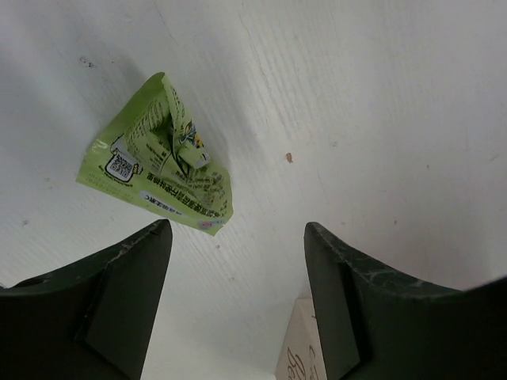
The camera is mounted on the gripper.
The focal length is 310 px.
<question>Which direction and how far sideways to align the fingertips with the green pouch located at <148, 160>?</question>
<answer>Just about 0.043 m to the left.</answer>
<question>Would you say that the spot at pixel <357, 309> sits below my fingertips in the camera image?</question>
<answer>Yes.</answer>
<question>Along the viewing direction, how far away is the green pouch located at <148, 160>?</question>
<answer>I'd say 0.150 m.</answer>
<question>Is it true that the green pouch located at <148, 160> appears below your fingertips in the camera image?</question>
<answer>No.</answer>
